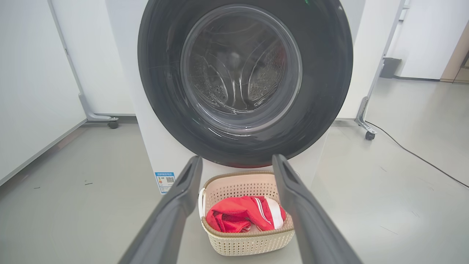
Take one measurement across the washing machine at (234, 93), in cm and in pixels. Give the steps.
True size ≈ 51.2 cm
Opposite edges: (129, 93), (346, 93)
Size in pixels = 346 − 129 = 217 px
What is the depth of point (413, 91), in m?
2.102
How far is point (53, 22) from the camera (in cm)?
82.9
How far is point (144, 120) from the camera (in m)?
0.508
